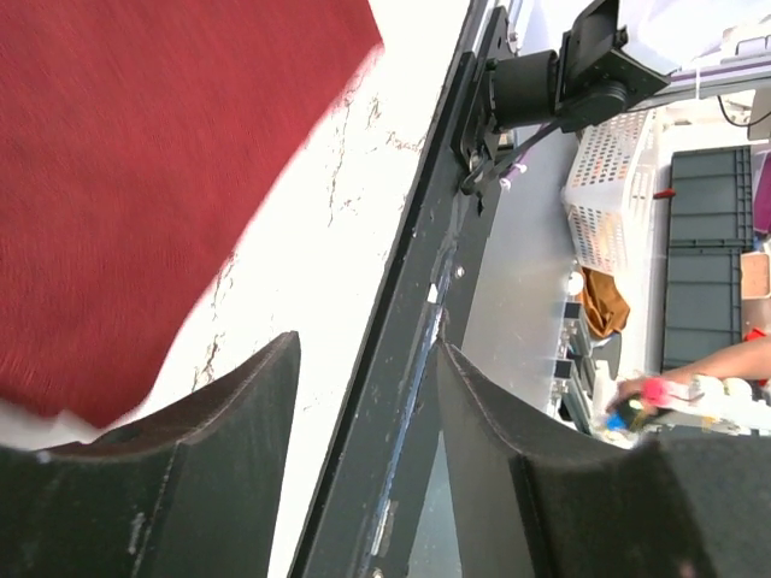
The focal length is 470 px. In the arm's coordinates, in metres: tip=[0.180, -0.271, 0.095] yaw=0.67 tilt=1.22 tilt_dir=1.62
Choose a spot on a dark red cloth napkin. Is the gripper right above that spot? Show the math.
Dark red cloth napkin: pixel (157, 114)
Where the gripper would land: (202, 340)
Error right in the image ≈ -0.023 m
Error up in the image ≈ 0.084 m
Image right, in the arm's axes = (cos(yaw), sin(yaw)) = (cos(0.67), sin(0.67)) = (0.784, 0.621)
Image up, in the arm's axes = (-sin(yaw), cos(yaw)) = (-0.621, 0.784)
Move = error right · image right + error up · image up = -0.023 · (0.784, 0.621) + 0.084 · (-0.621, 0.784) = (-0.070, 0.052) m
Target = tip + move = (0.180, -0.271) + (-0.070, 0.052) = (0.110, -0.219) m
Length of the move = √((-0.070)² + 0.052²) = 0.087 m
Lined up (within 0.02 m)? 0.087 ≥ 0.02, so no
